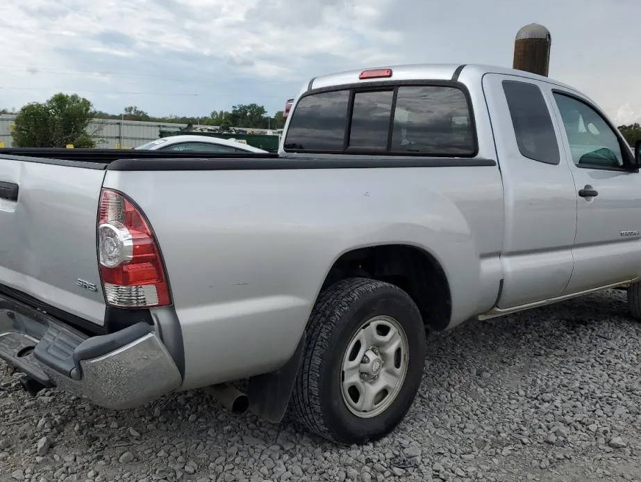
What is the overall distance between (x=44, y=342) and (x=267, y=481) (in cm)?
115

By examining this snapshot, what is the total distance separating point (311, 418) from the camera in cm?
311

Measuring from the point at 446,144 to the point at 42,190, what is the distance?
2.34 meters

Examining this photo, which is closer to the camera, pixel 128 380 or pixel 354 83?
pixel 128 380

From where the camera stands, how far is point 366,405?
10.8ft

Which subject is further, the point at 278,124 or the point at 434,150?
the point at 278,124

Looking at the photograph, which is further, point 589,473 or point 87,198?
point 589,473

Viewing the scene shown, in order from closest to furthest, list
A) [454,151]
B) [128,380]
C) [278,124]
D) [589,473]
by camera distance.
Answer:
[128,380] < [589,473] < [454,151] < [278,124]

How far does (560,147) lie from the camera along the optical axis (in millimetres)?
4341

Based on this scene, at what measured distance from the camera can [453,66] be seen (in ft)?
13.6

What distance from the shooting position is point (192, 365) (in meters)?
2.57

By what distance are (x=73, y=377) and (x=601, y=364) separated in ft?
12.0

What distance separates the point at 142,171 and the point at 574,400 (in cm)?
297

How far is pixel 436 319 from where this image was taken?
12.2ft

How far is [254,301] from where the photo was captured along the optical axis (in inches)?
107

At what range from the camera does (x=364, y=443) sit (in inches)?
131

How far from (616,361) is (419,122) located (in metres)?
2.23

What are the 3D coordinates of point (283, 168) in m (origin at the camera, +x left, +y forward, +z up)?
(0.15, 2.83, 0.30)

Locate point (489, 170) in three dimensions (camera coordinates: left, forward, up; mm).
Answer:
(-933, 3760, 387)

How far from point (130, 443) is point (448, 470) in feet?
5.12

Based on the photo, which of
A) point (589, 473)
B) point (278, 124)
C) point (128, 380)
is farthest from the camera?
point (278, 124)

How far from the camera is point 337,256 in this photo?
297 centimetres

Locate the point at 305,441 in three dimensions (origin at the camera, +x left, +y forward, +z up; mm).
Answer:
(75, 3425, -1019)
